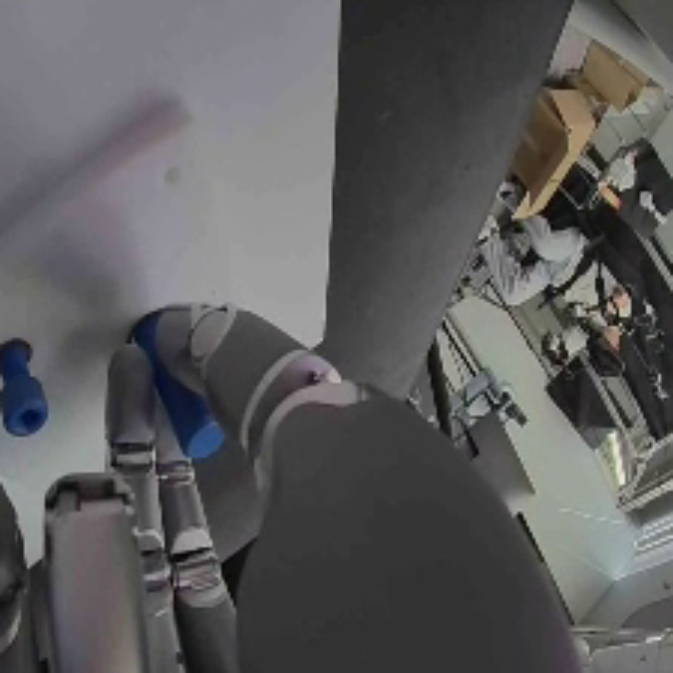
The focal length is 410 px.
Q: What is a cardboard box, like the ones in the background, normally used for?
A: It is normally used for storing or shipping things.
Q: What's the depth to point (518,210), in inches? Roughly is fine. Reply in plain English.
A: The estimated depth of point (518,210) from the camera is 90 inches.
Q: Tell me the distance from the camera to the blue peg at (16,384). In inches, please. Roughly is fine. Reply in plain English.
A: From the lens, the blue peg at (16,384) is about 3 inches away.
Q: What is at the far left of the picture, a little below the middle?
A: It is a small blue piece with a round, hollow-looking end.
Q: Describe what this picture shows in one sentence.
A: A grey robotic hand grips a blue cylindrical piece over a pale surface, with another blue piece nearby and a cluttered room in the background.
